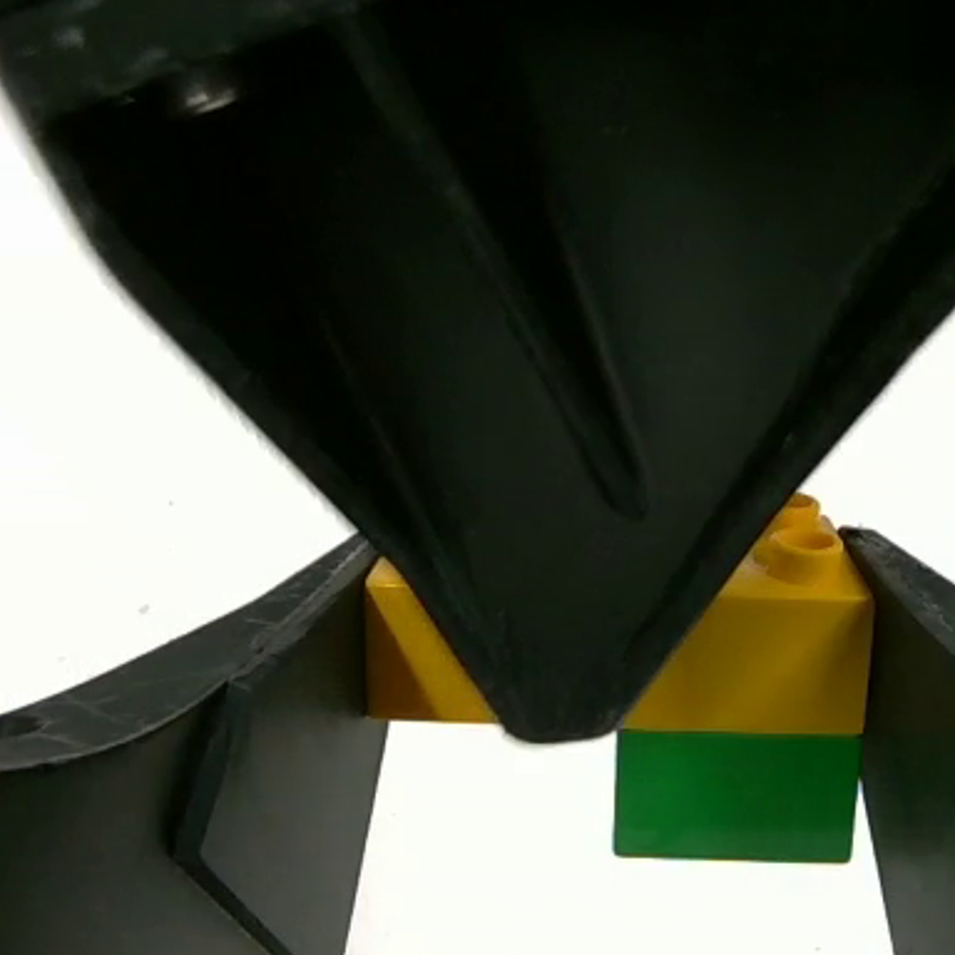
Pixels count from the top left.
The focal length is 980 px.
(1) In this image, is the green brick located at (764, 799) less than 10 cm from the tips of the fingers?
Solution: yes
